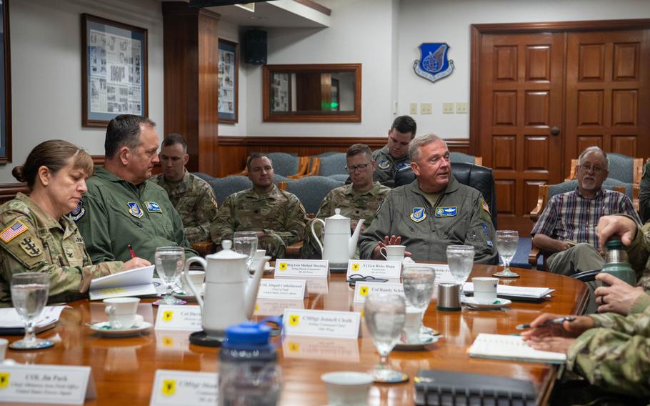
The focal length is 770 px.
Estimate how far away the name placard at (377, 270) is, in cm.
268.2
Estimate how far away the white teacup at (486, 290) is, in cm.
215.2
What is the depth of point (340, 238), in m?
2.848
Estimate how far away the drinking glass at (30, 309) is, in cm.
162.0
